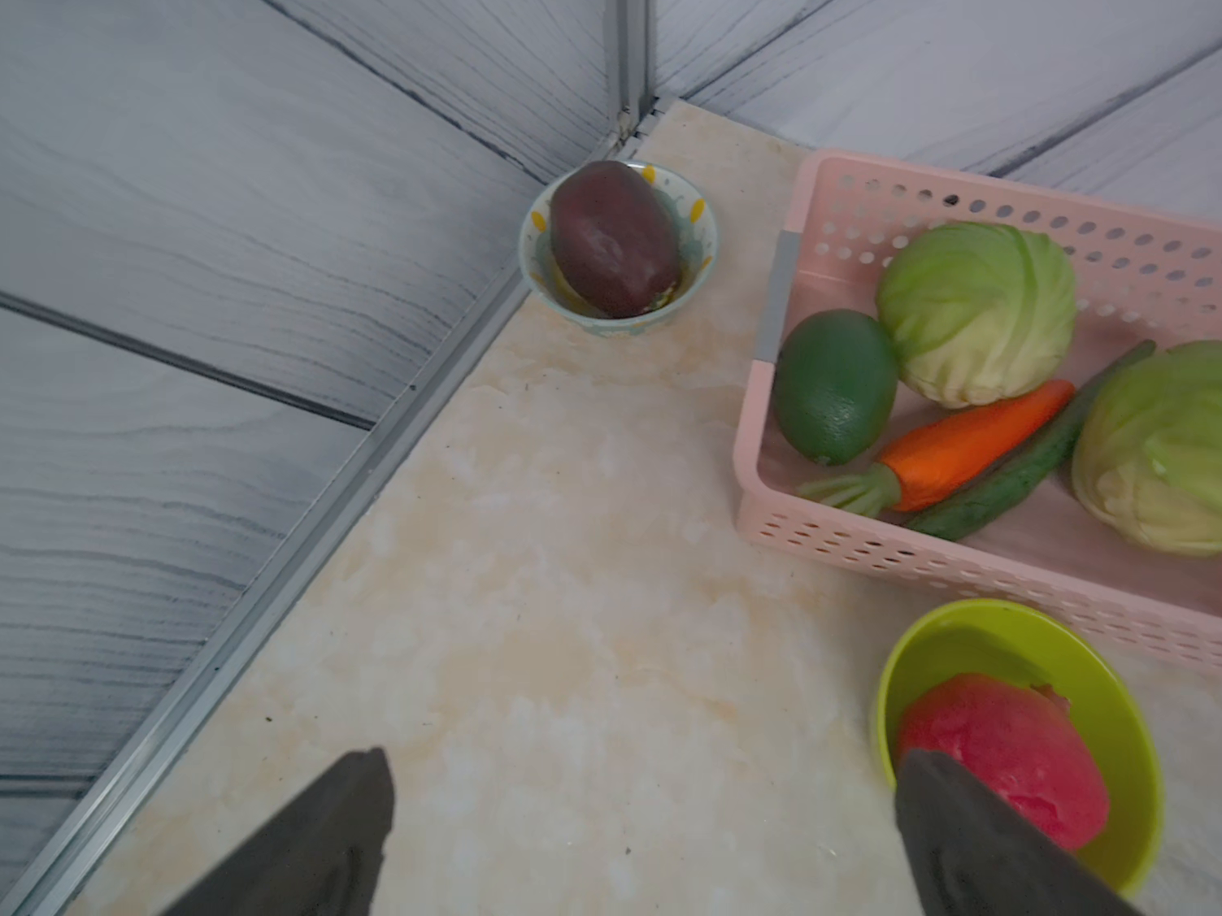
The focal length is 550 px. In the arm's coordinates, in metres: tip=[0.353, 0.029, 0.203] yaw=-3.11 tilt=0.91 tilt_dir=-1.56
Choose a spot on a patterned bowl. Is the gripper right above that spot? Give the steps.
Patterned bowl: pixel (681, 199)
Where the gripper would land: (616, 736)
Offset right in the image ≈ 0.040 m
Offset up in the image ≈ 0.279 m
Image right, in the arm's axes = (cos(yaw), sin(yaw)) = (cos(-3.11), sin(-3.11)) = (-1.000, -0.032)
Image up, in the arm's axes = (-sin(yaw), cos(yaw)) = (0.032, -1.000)
Move = offset right × image right + offset up × image up = 0.040 × (-1.000, -0.032) + 0.279 × (0.032, -1.000) = (-0.031, -0.280) m
Target = tip + move = (0.353, 0.029) + (-0.031, -0.280) = (0.322, -0.251) m
Length of the move = √((-0.031)² + (-0.280)²) = 0.282 m
Lined up (within 0.02 m)? 0.282 ≥ 0.02, so no
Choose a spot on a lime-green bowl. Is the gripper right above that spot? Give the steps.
Lime-green bowl: pixel (1001, 640)
Where the gripper would land: (616, 736)
Offset right in the image ≈ 0.174 m
Offset up in the image ≈ 0.038 m
Image right, in the arm's axes = (cos(yaw), sin(yaw)) = (cos(-3.11), sin(-3.11)) = (-1.000, -0.032)
Image up, in the arm's axes = (-sin(yaw), cos(yaw)) = (0.032, -1.000)
Move = offset right × image right + offset up × image up = 0.174 × (-1.000, -0.032) + 0.038 × (0.032, -1.000) = (-0.173, -0.044) m
Target = tip + move = (0.353, 0.029) + (-0.173, -0.044) = (0.180, -0.015) m
Length of the move = √((-0.173)² + (-0.044)²) = 0.179 m
Lined up (within 0.02 m)? 0.179 ≥ 0.02, so no
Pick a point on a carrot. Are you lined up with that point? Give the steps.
Carrot: pixel (941, 453)
Where the gripper would land: (616, 736)
Offset right in the image ≈ 0.171 m
Offset up in the image ≈ 0.126 m
Image right, in the arm's axes = (cos(yaw), sin(yaw)) = (cos(-3.11), sin(-3.11)) = (-1.000, -0.032)
Image up, in the arm's axes = (-sin(yaw), cos(yaw)) = (0.032, -1.000)
Move = offset right × image right + offset up × image up = 0.171 × (-1.000, -0.032) + 0.126 × (0.032, -1.000) = (-0.167, -0.131) m
Target = tip + move = (0.353, 0.029) + (-0.167, -0.131) = (0.186, -0.102) m
Length of the move = √((-0.167)² + (-0.131)²) = 0.212 m
Lined up (within 0.02 m)? 0.212 ≥ 0.02, so no
